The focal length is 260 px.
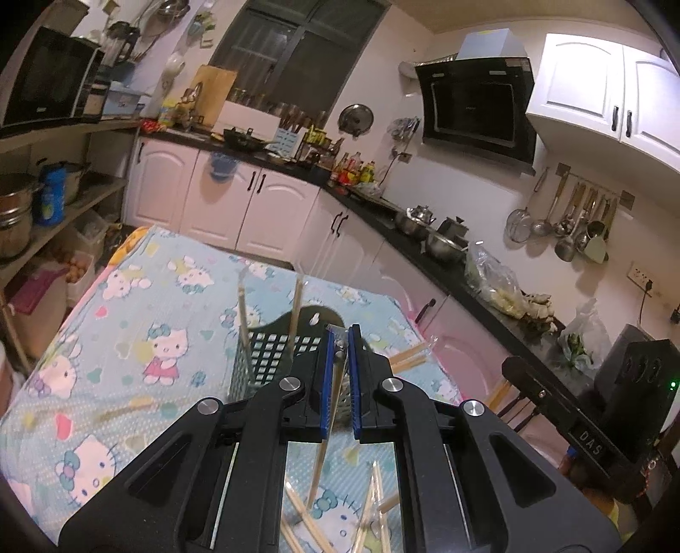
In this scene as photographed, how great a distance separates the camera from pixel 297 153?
6.377 ft

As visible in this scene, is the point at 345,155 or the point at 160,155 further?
the point at 345,155

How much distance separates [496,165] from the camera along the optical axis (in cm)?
116.8

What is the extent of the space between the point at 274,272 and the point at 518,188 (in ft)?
3.944

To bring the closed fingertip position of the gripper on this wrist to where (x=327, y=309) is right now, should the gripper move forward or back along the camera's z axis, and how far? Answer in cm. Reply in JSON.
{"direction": "forward", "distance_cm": 18.0}

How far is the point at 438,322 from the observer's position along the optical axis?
0.730 m

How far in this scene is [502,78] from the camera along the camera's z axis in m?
0.806

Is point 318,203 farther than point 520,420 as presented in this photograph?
Yes

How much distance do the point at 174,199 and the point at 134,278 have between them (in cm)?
121.7

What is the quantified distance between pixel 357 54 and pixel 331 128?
79.3cm

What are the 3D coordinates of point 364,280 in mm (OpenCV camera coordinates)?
(104, 37, 1094)

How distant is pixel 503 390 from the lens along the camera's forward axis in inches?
6.07

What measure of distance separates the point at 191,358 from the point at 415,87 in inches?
99.19

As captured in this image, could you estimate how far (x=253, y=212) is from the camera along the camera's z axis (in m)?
1.585

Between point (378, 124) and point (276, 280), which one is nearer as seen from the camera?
point (276, 280)

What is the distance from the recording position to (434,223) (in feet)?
4.927

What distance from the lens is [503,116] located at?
3.080 ft

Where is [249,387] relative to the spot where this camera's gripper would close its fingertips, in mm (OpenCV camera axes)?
(-86, 77, 94)

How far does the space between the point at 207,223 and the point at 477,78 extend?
179.8 cm

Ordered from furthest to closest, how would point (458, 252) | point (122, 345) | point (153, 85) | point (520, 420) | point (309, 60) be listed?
point (309, 60), point (153, 85), point (458, 252), point (520, 420), point (122, 345)

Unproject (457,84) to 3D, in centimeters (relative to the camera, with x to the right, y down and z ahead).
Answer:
(67.1, -106.2, 110.4)

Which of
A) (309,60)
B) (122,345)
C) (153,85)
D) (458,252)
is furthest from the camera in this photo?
(309,60)

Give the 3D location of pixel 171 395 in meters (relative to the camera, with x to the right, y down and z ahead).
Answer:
(-0.213, 0.158, 0.255)

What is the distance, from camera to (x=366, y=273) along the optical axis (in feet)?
3.569

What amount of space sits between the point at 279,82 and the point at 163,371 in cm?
224.0

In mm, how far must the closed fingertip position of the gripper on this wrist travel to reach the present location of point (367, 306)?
605

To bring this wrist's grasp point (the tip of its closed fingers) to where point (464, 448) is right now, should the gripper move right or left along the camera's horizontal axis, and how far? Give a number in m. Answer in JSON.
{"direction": "right", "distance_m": 0.035}
